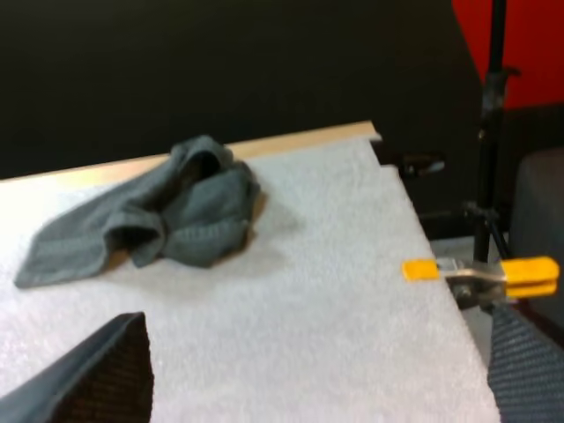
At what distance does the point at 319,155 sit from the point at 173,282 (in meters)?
0.258

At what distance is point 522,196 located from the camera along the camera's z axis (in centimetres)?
97.6

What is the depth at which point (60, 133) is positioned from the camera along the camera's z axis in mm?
1213

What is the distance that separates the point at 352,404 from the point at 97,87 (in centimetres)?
98.0

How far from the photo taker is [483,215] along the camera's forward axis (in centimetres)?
103.2

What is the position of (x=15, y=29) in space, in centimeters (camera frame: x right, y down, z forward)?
(-55.2, -38.6, 109.2)

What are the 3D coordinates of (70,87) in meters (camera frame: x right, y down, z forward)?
(-0.468, -0.284, 1.159)

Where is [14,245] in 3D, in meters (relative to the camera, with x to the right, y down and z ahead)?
(-0.315, 0.029, 0.623)

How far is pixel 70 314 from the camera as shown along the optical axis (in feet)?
1.686

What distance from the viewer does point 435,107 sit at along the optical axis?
118.2 centimetres

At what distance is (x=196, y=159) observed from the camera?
0.632 m

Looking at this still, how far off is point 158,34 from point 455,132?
2.207ft

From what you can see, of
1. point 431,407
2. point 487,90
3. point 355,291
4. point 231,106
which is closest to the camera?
point 431,407

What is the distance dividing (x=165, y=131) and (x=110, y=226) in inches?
28.51

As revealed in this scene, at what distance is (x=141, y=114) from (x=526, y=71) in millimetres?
831

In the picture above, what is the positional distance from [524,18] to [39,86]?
1016 millimetres

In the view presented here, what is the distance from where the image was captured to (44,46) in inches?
43.64

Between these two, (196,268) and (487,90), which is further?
(487,90)

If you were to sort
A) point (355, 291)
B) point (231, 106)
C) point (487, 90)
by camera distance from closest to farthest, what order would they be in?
point (355, 291)
point (487, 90)
point (231, 106)

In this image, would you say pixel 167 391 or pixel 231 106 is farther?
pixel 231 106

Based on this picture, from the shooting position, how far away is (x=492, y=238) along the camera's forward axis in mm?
1093

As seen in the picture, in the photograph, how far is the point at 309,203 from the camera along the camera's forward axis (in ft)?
1.962
